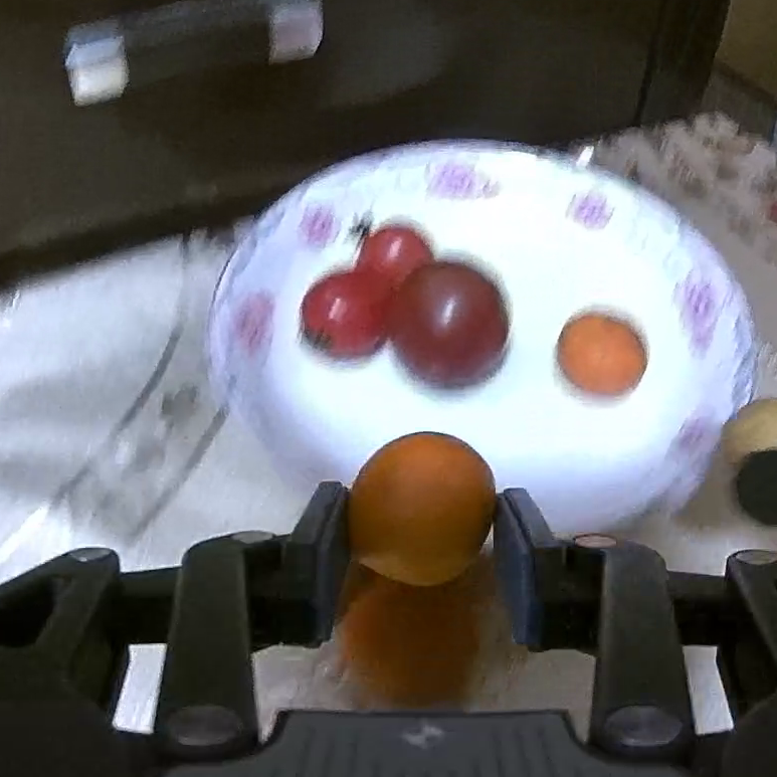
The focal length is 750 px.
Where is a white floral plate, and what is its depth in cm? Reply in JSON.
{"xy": [568, 236], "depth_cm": 29.9}
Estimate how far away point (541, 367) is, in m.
0.261
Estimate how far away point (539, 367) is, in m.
0.261
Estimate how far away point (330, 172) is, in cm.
28.9
